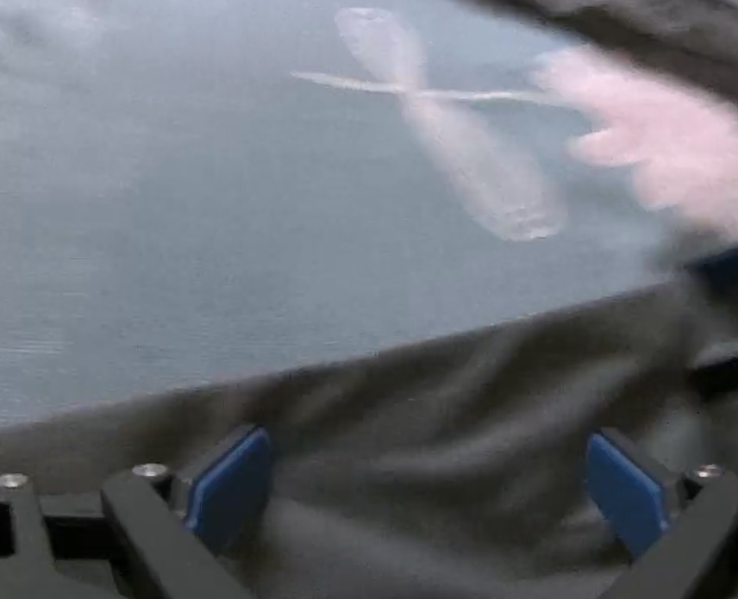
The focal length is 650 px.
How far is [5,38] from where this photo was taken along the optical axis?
22.0cm

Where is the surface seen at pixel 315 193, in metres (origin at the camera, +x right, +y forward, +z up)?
(-0.018, 0.209, 0.035)

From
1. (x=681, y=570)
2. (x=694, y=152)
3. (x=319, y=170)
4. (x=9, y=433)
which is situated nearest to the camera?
(x=681, y=570)

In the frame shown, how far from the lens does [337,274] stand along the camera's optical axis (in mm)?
193

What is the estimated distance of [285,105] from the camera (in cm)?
23.0

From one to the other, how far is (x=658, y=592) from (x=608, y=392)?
0.130 m

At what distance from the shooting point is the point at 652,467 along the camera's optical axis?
0.108m

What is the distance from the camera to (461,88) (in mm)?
262

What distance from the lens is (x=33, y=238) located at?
0.577 ft

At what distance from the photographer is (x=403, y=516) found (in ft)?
0.500

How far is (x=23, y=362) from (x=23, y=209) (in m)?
0.054

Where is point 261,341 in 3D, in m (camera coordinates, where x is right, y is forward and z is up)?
(-0.030, 0.175, -0.012)

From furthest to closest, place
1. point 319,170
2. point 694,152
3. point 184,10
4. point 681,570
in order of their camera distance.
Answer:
point 694,152
point 184,10
point 319,170
point 681,570

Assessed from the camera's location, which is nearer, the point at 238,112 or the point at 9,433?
the point at 9,433

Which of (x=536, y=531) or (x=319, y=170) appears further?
(x=319, y=170)

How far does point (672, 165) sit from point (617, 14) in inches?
4.92

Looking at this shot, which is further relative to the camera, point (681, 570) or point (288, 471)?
point (288, 471)

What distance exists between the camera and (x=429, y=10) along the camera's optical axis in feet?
0.961

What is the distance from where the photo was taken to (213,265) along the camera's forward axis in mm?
186

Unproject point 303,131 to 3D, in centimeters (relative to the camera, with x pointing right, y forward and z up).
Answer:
(-2.4, 22.4, 6.0)

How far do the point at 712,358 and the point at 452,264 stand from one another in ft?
0.306

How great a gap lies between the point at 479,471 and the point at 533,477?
0.015m

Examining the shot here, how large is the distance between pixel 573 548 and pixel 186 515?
107 millimetres
